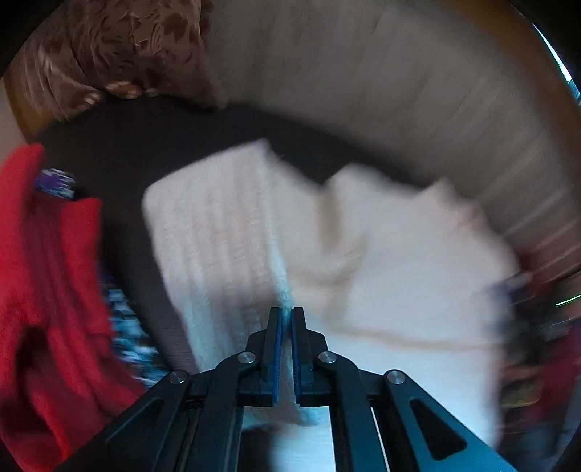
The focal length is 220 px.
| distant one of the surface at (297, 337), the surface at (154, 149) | The surface at (154, 149). |
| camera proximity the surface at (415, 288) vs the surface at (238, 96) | The surface at (415, 288). |
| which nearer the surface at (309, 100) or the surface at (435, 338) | The surface at (435, 338). |
